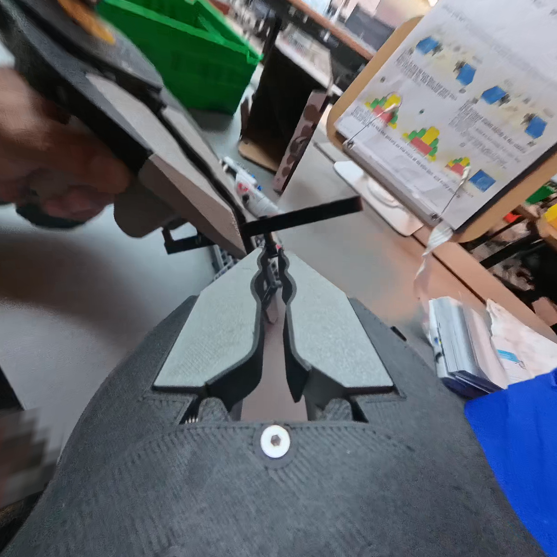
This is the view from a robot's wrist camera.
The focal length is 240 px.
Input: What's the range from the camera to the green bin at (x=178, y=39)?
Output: 30.6 centimeters
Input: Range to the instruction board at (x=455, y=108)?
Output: 39.4 centimeters
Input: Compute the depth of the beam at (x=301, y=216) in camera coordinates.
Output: 12.8 centimeters
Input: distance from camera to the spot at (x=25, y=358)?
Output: 14.4 centimeters
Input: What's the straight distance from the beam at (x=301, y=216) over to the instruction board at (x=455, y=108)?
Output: 45.2 centimeters
